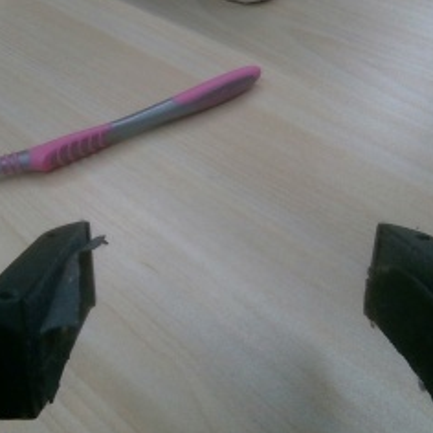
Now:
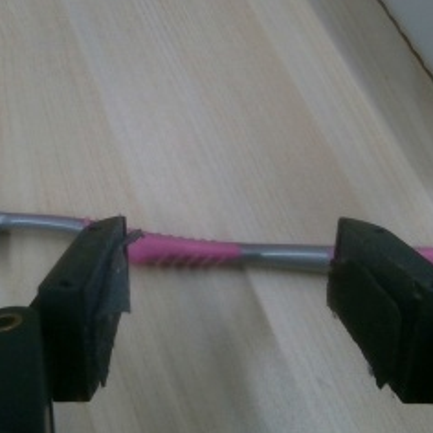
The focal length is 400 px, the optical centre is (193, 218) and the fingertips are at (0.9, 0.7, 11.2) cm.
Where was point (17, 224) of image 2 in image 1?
out of view
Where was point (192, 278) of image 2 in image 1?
[93, 163]
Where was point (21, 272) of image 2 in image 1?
out of view
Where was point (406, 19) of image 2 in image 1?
out of view
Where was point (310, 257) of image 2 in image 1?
[160, 109]
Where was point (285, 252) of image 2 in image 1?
[138, 115]
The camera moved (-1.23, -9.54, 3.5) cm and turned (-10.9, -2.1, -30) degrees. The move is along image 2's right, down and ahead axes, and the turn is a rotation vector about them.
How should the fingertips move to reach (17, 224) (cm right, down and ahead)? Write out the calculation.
In image 1: out of view, so can't triangulate
Depth ≈ 12.7 cm
Right of the camera = (x - centre x) × depth / focal length = (17 - 193) × 12.7 / 400 = -5.6 cm
Down from the camera = (y - centre y) × depth / focal length = (224 - 218) × 12.7 / 400 = 0.2 cm
Offset = (right, down, depth) - fingertips = (-5.6, 0.2, 12.7) - (0.9, 0.7, 11.2) = (-6.5, -0.5, 1.5) cm
Would closing now pinch that exact spot? no
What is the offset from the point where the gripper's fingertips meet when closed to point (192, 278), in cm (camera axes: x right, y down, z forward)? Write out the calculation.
In image 1: (93, 163)
Lens distortion: small
Corrected for the turn = (93, 163) rotated by (10.9, 2.1, 30) degrees = (166, 45)
Shift in y = 45 - 278 = -233 px
Pixels from centre = 45 - 218 = -173 px
Depth = (focal length × move down - pixels from centre × move ahead) / shift = (400 × (-9.54) - (-173) × 3.5) / (-233) = (-3816 - (-605.5)) / (-233) = -3210.5 / (-233) = 13.8 cm
Right of the camera = (x - centre x) × depth / focal length = (192 - 193) × 13.8 / 400 = 0.0 cm
Down from the camera = (y - centre y) × depth / focal length = (278 - 218) × 13.8 / 400 = 2.1 cm
Offset = (right, down, depth) - fingertips = (0.0, 2.1, 13.8) - (0.9, 0.7, 11.2) = (-0.9, 1.4, 2.6) cm
Would closing now pinch that exact spot? no
